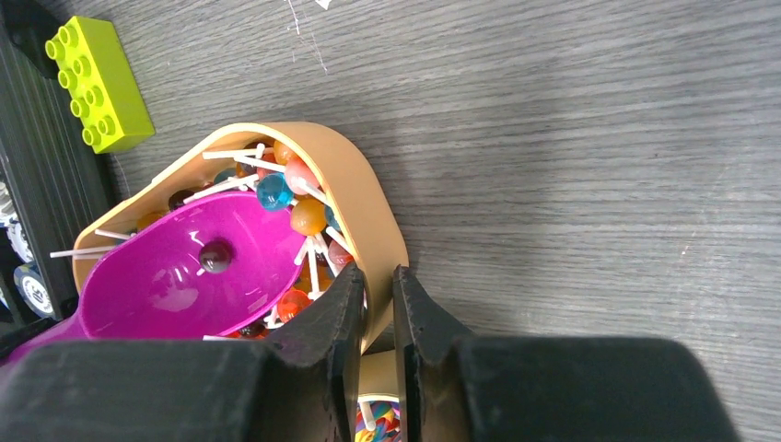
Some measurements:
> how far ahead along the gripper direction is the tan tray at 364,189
0.021 m.
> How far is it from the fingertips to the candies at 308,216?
I estimate 0.035 m.
